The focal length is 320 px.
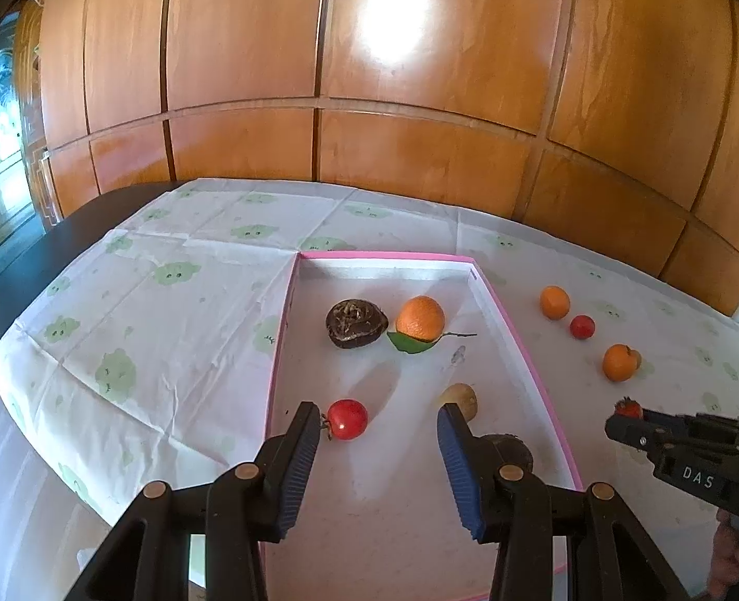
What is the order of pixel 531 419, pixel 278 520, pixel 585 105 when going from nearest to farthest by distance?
1. pixel 278 520
2. pixel 531 419
3. pixel 585 105

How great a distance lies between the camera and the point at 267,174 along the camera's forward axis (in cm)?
59.4

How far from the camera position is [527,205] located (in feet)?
1.688

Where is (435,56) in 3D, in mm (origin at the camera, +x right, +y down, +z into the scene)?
(101, -397, 397)

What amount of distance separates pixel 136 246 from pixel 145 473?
360mm

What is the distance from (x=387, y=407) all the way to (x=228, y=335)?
154 mm

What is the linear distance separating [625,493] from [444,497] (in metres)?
0.166

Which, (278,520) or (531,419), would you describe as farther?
(531,419)

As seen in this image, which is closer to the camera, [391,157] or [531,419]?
[531,419]

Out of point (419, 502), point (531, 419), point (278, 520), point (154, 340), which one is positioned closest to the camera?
point (278, 520)

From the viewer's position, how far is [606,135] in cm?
38.6

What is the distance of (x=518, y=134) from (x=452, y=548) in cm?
56.4

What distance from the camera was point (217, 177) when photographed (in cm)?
61.8

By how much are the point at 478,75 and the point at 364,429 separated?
52.4 cm

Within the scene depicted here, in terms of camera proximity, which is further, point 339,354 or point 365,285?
point 365,285

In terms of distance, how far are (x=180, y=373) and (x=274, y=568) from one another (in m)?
0.170

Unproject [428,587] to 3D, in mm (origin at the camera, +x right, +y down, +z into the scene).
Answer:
(32, 159, 122)

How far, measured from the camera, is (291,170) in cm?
58.2

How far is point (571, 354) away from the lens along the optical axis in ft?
0.923

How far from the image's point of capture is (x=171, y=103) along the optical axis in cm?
51.4

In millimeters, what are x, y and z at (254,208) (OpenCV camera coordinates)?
(-181, -147, 468)

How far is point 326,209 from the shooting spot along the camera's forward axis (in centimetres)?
47.0

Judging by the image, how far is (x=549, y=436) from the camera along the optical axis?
0.603ft
